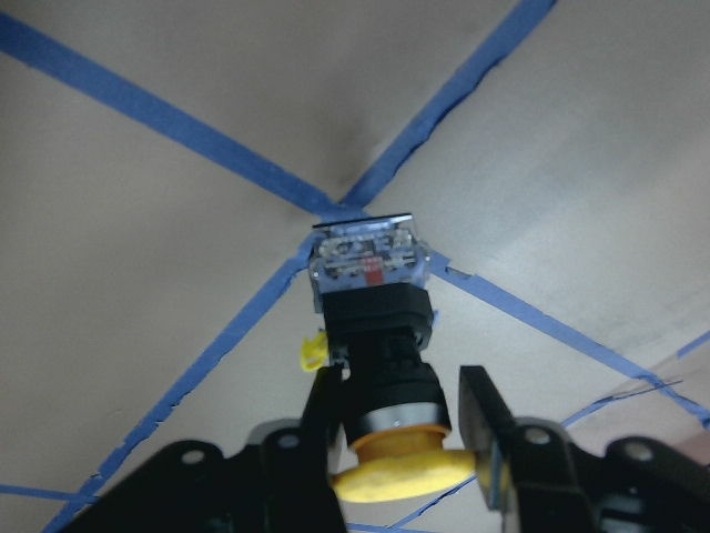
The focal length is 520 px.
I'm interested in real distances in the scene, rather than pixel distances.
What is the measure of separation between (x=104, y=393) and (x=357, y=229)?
0.15m

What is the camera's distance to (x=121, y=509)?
0.09 meters

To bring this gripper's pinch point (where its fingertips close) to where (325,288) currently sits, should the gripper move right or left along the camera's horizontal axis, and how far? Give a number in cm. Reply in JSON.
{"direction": "left", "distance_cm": 2.2}

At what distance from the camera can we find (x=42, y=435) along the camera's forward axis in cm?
24.6

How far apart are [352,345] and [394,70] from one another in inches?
3.20

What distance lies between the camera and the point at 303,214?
0.603ft

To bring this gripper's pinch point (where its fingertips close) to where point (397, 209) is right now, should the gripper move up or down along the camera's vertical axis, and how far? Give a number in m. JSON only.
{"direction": "up", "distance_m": 0.059}

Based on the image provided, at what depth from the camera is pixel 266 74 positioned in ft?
0.48

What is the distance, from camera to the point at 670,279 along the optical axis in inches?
10.06

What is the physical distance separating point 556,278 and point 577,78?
3.88 inches

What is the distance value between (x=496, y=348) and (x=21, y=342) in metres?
0.21

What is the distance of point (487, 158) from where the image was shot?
18.2 centimetres

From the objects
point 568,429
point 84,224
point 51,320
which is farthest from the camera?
point 568,429

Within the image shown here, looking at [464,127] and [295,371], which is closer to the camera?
[464,127]

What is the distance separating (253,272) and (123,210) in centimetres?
5.1

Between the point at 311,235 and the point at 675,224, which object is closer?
the point at 311,235

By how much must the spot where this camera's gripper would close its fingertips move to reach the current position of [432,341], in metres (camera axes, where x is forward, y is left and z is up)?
(0.094, -0.022, 0.001)

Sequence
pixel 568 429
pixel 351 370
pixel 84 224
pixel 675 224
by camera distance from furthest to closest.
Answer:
pixel 568 429
pixel 675 224
pixel 84 224
pixel 351 370

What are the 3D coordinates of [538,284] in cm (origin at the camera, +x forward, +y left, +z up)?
(23.8, -8.0, -0.9)

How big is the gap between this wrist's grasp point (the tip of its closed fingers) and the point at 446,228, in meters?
0.07

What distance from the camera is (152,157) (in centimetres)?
15.8

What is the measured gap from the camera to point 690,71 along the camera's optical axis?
0.17m

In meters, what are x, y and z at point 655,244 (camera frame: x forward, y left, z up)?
(0.234, -0.131, 0.009)

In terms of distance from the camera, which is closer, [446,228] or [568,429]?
[446,228]

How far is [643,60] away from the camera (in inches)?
6.55

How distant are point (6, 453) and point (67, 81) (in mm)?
203

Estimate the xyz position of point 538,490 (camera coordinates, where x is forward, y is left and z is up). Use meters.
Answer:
(0.085, -0.029, -0.037)
